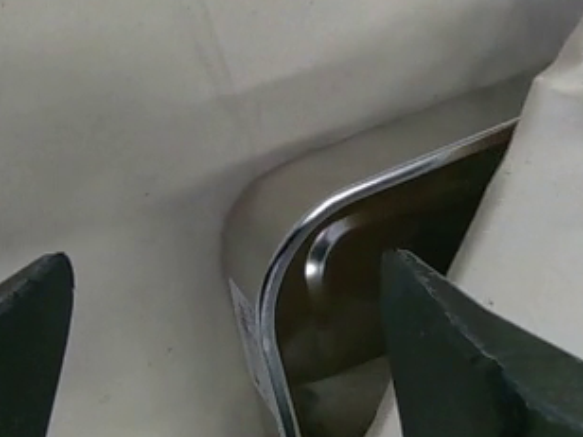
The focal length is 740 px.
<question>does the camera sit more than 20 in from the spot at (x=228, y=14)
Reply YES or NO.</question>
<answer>NO</answer>
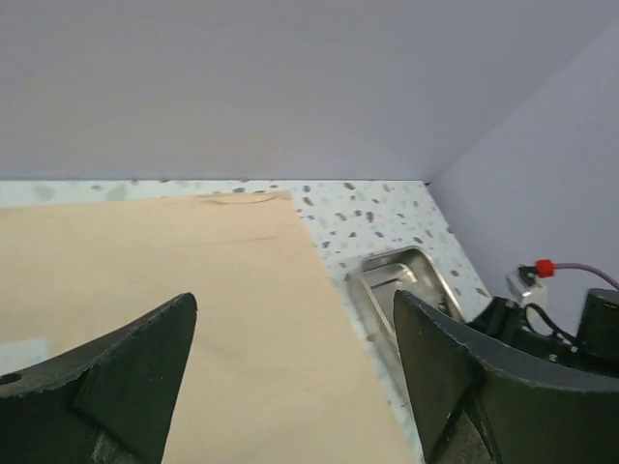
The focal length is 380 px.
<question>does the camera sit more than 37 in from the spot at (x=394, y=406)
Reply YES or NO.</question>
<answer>NO</answer>
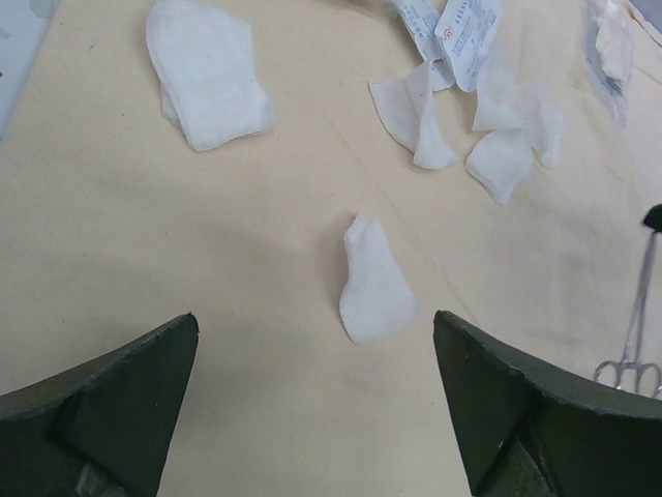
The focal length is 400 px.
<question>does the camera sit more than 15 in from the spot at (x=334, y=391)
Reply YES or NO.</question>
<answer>NO</answer>
